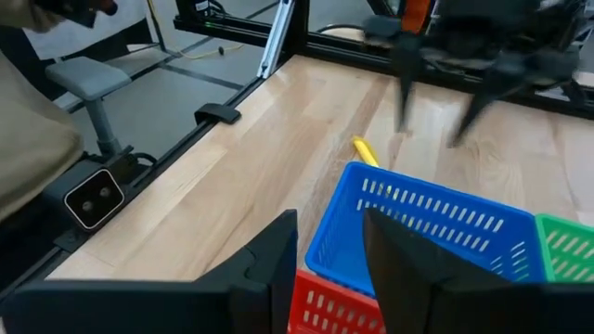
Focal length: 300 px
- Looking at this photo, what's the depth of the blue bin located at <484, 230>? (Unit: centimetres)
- About 25.1 centimeters
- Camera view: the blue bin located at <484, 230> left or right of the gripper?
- Right
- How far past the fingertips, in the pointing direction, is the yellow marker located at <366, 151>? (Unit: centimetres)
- About 24.2 centimeters
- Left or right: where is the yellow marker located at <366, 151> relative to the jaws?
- Right
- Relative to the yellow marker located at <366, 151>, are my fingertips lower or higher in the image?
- Lower
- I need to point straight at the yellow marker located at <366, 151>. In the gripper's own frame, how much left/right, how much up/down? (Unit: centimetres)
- Right: 6.8 centimeters / down: 5.0 centimeters
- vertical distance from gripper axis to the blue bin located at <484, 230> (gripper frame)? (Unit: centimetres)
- Down: 8.1 centimeters
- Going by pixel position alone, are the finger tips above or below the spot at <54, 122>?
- Below
